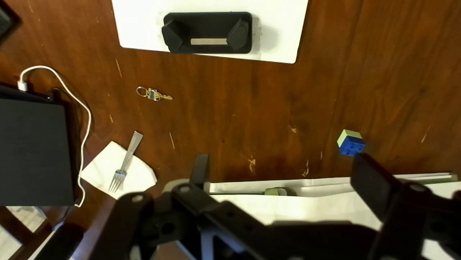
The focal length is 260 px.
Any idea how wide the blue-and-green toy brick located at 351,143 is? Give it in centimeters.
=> Approx. 5.2 centimeters.
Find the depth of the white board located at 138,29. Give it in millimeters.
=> Approx. 437 millimeters.
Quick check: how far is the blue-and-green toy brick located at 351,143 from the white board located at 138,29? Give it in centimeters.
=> Approx. 42.4 centimeters.
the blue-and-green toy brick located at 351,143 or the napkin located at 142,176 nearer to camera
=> The blue-and-green toy brick.
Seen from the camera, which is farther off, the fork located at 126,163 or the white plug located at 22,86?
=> The fork.
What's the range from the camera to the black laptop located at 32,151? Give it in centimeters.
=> Approx. 57.6 centimeters.
